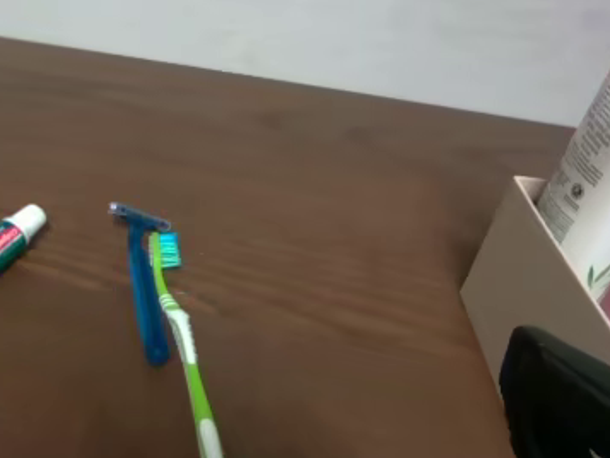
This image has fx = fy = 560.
If you average the pixel positions of the green toothbrush at column 163, row 240 and the white cap at column 29, row 217, is the result to the left or right of the white cap at column 29, row 217?
right
Looking at this photo, which side of the white cap at column 29, row 217 holds the green toothbrush at column 163, row 240, right or left?
right
